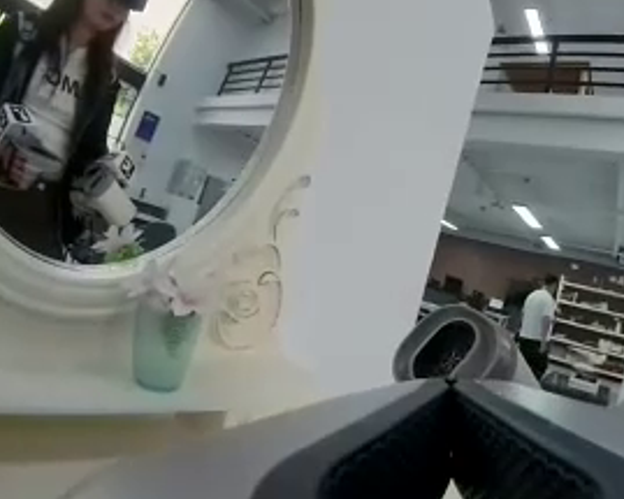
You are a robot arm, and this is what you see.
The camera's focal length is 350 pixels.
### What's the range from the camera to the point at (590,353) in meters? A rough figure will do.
4.0 metres.

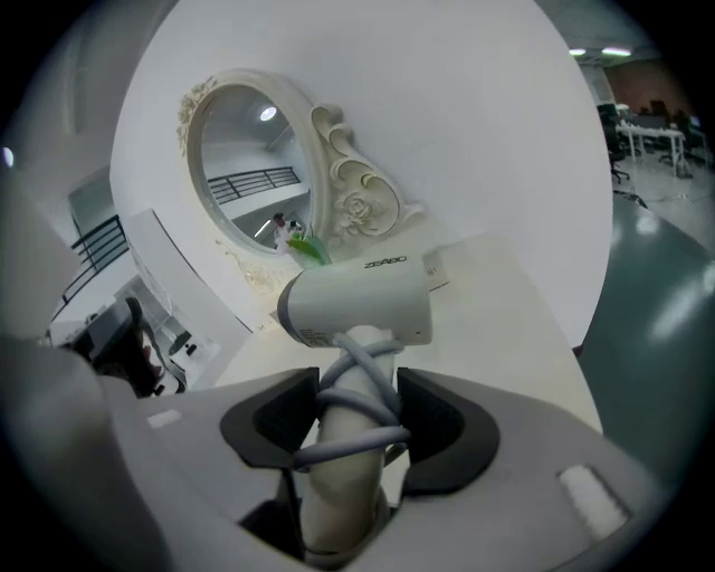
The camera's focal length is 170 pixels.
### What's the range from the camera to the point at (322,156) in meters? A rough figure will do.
0.3 metres.

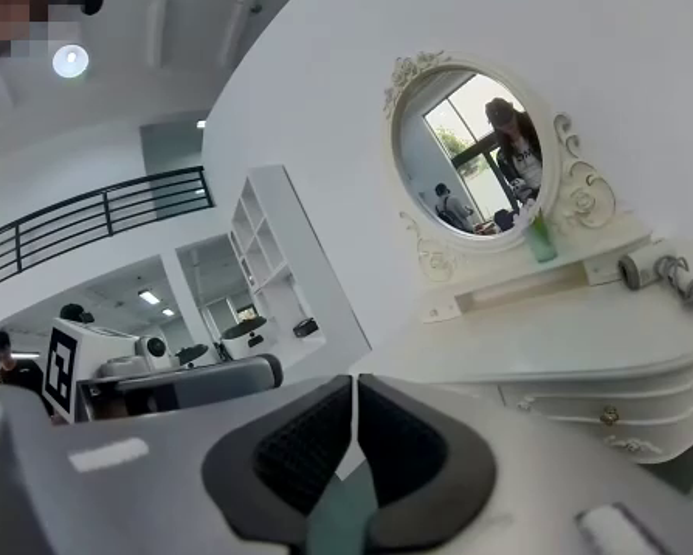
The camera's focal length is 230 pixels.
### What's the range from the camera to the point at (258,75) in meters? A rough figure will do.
1.2 metres.

